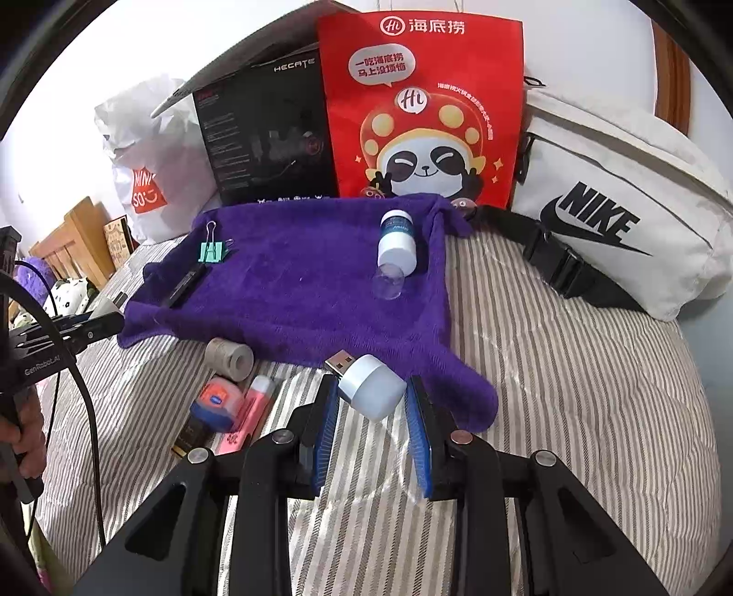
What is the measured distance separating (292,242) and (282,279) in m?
0.070

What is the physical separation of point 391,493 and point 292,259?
0.830 feet

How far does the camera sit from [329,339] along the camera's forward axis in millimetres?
183

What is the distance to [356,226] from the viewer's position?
1.080 feet

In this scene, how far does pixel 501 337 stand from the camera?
216mm

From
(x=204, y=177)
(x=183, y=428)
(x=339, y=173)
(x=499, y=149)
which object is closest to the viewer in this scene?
(x=183, y=428)

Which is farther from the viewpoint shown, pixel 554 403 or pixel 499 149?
pixel 499 149

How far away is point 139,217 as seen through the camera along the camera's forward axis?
34.2 cm

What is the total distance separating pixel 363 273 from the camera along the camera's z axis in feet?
0.899

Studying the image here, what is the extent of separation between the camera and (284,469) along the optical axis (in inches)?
2.67

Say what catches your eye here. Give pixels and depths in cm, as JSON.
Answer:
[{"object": "pink tube", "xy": [250, 413], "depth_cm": 17.4}, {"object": "small white USB lamp", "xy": [374, 385], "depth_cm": 10.9}]

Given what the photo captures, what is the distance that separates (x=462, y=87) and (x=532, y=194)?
0.152 metres

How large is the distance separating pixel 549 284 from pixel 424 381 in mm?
189

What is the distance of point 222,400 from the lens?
165 millimetres

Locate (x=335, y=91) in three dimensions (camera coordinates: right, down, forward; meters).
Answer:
(-0.044, -0.256, 0.253)

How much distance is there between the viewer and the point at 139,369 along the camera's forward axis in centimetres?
21.7

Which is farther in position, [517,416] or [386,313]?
[386,313]

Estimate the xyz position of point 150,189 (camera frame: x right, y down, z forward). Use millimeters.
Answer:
(-339, -187, 299)
